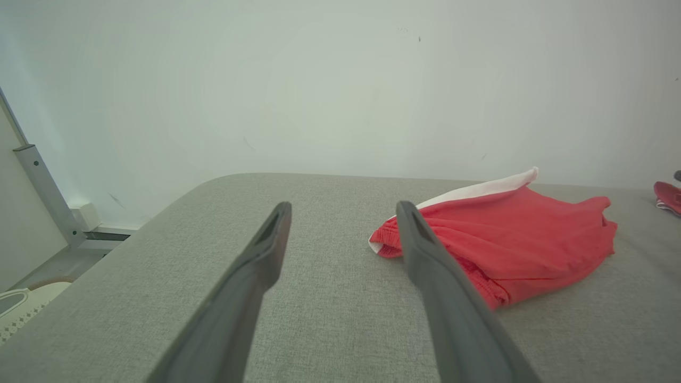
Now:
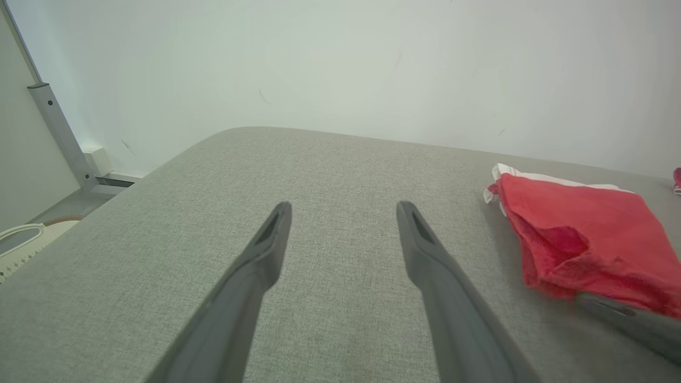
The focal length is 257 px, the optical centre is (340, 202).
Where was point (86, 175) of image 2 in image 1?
[73, 232]
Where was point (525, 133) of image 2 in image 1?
[505, 154]
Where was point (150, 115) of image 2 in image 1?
[137, 167]
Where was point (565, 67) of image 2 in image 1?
[533, 89]
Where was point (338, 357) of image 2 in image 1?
out of view
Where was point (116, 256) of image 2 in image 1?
[97, 334]
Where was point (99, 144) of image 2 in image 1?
[86, 200]
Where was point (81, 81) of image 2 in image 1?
[66, 139]
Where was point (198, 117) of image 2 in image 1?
[184, 165]
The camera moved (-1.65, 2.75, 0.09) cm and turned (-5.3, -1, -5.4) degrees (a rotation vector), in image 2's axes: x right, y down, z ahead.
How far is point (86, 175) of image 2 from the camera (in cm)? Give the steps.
Match in image 1: (73, 232)
Lens distortion: too large to triangulate
Depth by eye ≈ 74.6 cm
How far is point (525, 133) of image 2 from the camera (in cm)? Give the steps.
Match in image 1: (505, 154)
Lens distortion: small
Without the rotation = (505, 154) rotated by (5.3, 1, 5.4) degrees = (520, 145)
Shift in y = 145 - 133 = 12 px
Pixels from centre = 145 - 202 = -57 px
Depth = (focal length · move down - pixels from centre · move ahead) / shift = (257 · 2.75 - (-57) · 0.09) / 12 = (706.75 - (-5.13)) / 12 = 711.88 / 12 = 59.3 cm
